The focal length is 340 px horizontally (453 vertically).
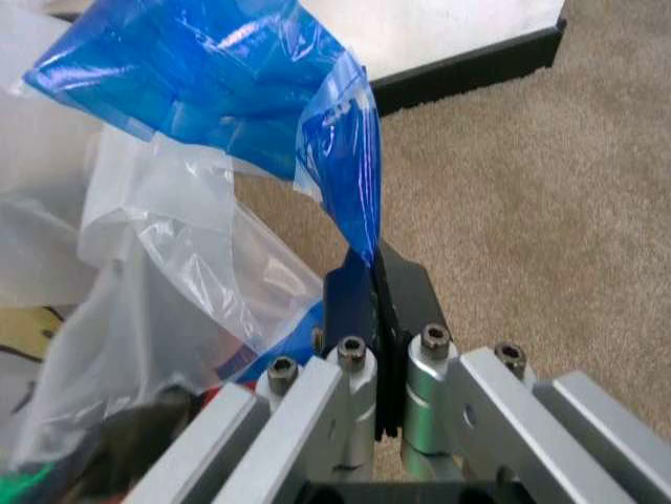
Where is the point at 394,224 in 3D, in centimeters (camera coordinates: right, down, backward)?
(8.0, -3.1, -43.9)

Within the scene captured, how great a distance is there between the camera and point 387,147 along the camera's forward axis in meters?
0.49

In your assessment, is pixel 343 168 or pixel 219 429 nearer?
pixel 219 429

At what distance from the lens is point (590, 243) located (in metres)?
0.40

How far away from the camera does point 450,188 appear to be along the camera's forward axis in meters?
0.45

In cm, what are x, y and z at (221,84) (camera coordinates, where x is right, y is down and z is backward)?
(-3.7, -4.2, -11.2)

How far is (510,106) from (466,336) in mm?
286

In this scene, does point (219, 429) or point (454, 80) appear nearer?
point (219, 429)

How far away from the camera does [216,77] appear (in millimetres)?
111

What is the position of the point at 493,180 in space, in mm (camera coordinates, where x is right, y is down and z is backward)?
(213, -75, -450)

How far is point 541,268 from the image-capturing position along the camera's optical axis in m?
0.39

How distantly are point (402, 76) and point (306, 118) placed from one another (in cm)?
41.5

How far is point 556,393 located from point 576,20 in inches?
26.56

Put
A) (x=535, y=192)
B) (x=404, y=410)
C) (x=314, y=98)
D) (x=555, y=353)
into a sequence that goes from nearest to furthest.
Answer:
(x=404, y=410), (x=314, y=98), (x=555, y=353), (x=535, y=192)

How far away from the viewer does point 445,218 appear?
0.43m

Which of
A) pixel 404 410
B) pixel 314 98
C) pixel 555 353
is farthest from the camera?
pixel 555 353

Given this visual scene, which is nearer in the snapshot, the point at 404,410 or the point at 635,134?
the point at 404,410

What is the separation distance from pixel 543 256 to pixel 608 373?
0.361ft

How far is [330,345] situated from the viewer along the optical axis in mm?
92

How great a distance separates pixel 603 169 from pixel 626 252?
0.09m

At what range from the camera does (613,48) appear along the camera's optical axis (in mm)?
518

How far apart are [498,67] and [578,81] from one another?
0.391 feet

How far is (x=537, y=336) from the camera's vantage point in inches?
14.29
